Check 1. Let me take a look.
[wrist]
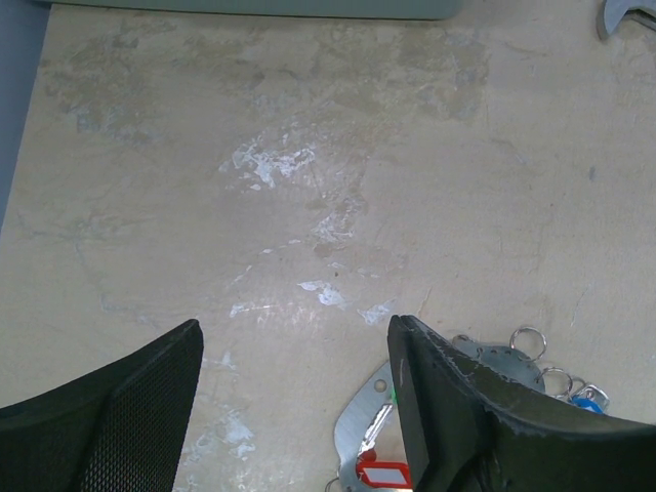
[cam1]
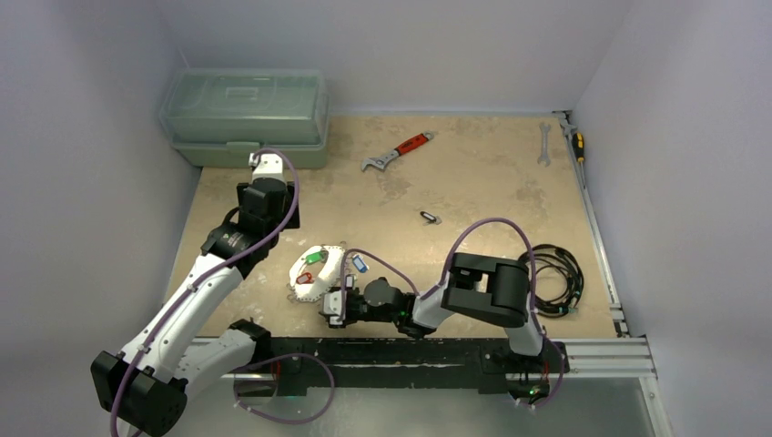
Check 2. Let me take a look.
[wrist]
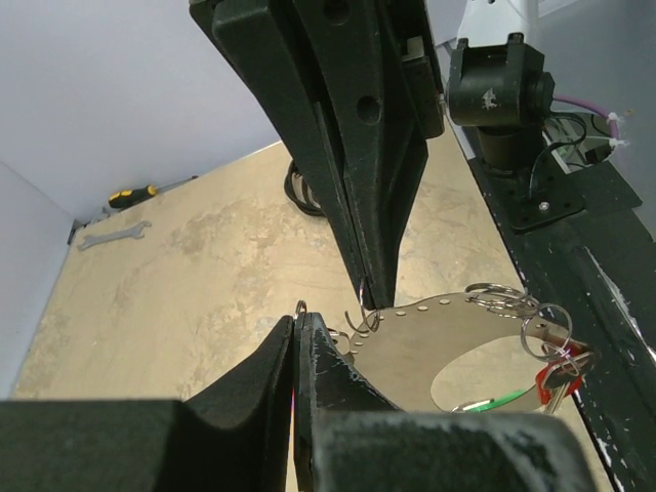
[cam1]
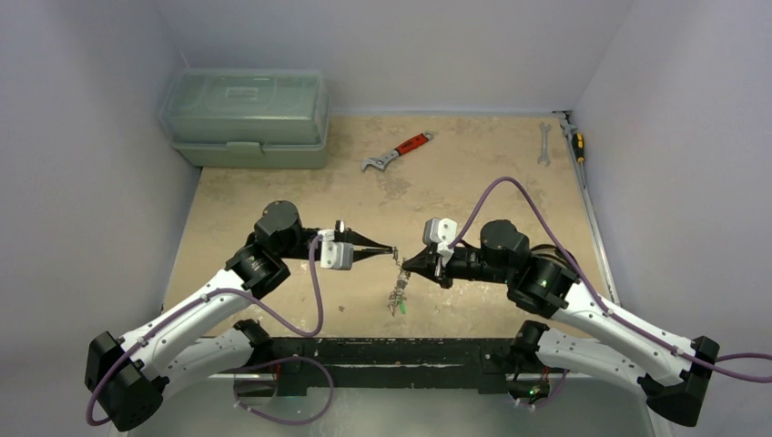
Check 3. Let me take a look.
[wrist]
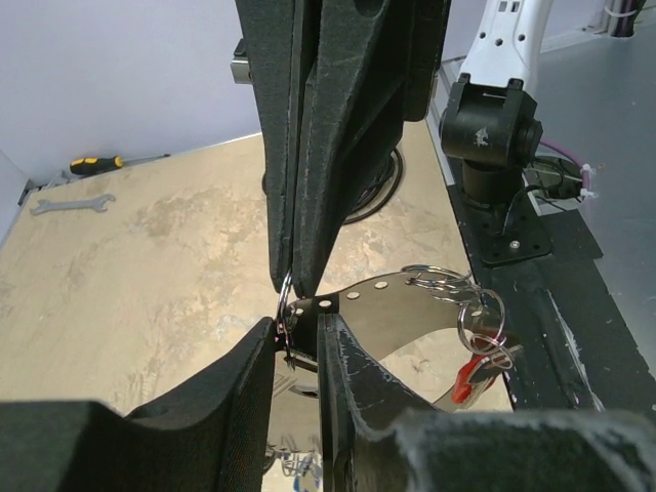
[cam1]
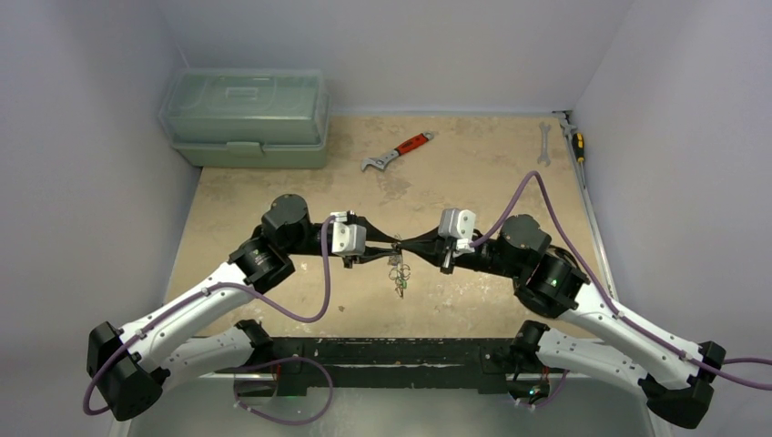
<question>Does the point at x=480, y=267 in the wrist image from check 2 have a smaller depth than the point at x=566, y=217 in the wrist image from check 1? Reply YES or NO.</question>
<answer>NO.</answer>
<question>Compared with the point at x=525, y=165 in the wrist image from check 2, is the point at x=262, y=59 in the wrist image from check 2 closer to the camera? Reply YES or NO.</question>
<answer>YES.</answer>
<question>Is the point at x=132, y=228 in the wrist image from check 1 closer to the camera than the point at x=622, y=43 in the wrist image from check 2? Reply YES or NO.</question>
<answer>YES.</answer>
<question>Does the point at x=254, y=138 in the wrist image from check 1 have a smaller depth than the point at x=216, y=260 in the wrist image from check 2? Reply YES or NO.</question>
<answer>YES.</answer>
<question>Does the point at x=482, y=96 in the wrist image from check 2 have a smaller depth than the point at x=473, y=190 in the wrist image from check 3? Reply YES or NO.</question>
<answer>YES.</answer>
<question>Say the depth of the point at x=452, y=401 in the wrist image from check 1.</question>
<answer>8.4 cm.</answer>
